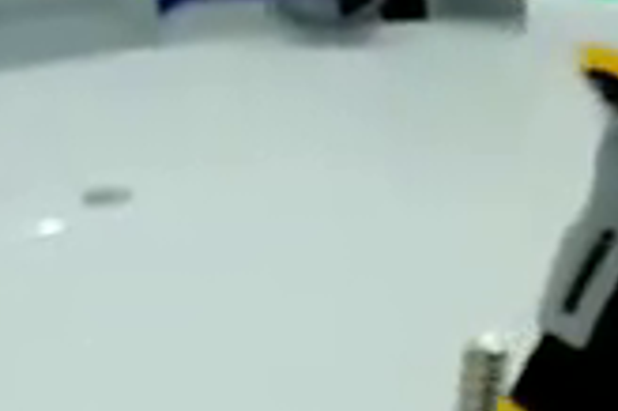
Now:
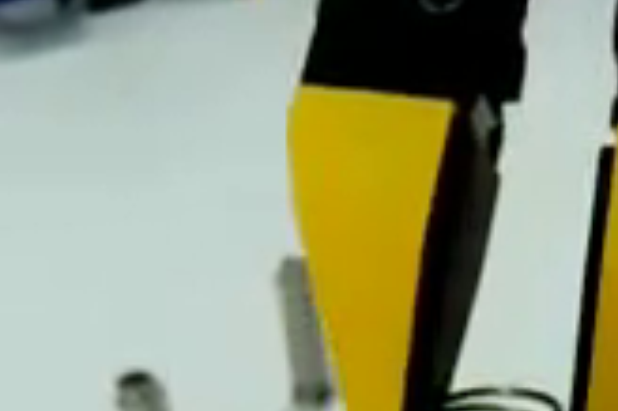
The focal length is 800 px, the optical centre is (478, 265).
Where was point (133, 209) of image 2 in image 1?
[434, 208]
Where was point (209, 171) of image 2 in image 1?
[505, 190]
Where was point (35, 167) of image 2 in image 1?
[334, 151]
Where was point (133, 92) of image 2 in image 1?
[426, 103]
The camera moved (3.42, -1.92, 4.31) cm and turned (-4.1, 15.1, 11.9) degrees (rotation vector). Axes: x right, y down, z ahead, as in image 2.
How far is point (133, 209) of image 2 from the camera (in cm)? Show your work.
Same point in image 1: (434, 208)
Lens distortion: too large to triangulate
Depth ~ 45.2 cm
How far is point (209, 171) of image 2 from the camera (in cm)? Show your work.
Same point in image 1: (505, 190)
Lens distortion: too large to triangulate
Depth ~ 50.6 cm
